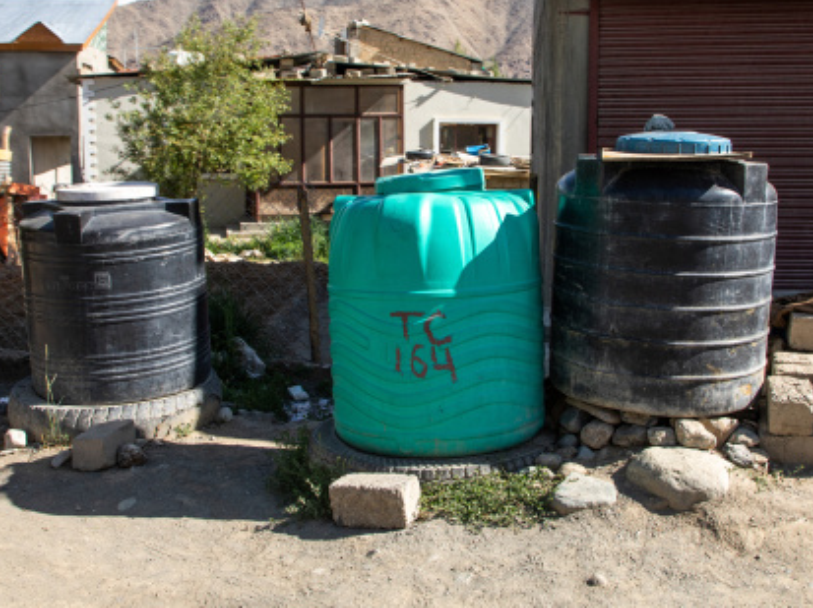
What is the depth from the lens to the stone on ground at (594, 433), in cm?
419.5
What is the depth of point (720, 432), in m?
4.043
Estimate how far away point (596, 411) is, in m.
4.186
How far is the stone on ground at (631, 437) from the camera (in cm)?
411.7
